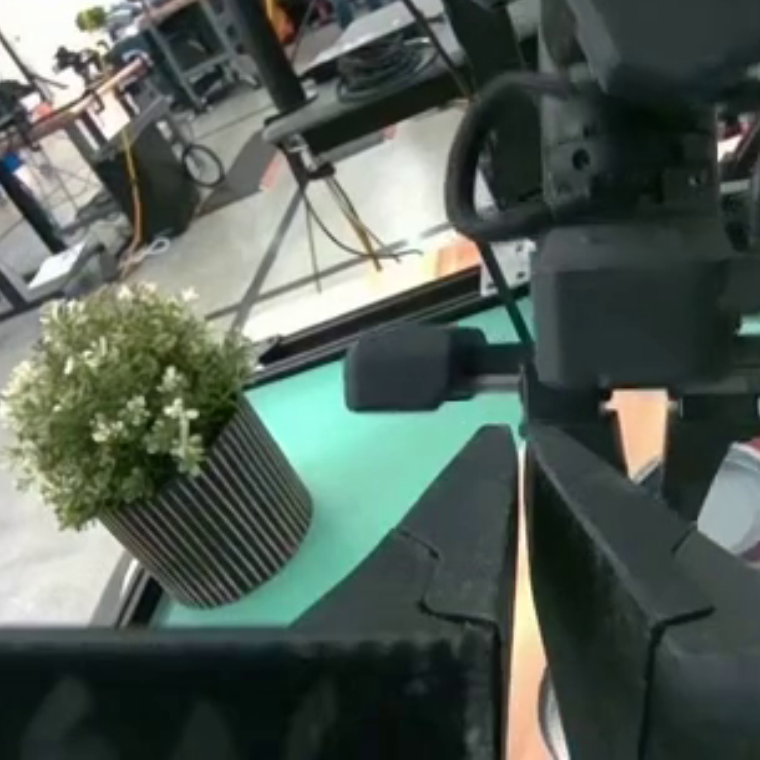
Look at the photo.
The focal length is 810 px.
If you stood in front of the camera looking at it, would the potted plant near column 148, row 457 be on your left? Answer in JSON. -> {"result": "no"}
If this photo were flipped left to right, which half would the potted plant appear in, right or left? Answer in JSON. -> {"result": "right"}
